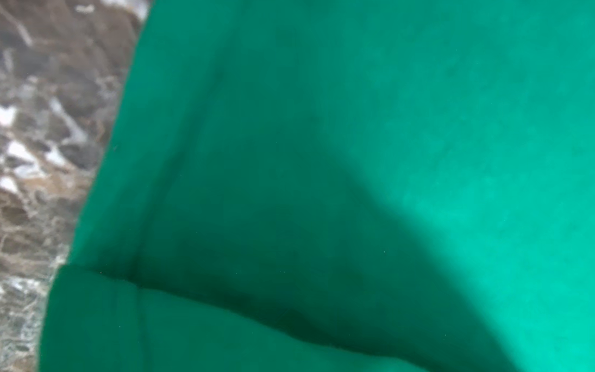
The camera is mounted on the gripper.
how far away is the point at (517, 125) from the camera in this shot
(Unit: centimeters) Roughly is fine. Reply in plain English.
The depth of the point at (517, 125) is 10 centimeters.
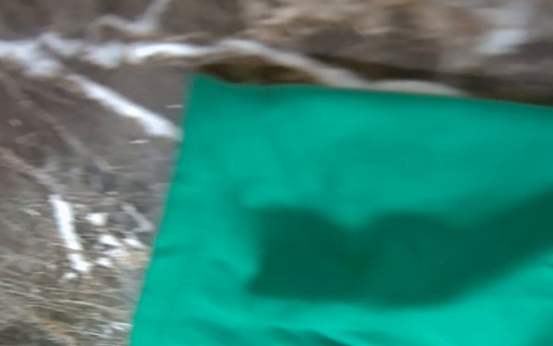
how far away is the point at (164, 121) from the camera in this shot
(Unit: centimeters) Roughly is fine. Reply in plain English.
The depth of the point at (164, 121) is 12 centimeters.
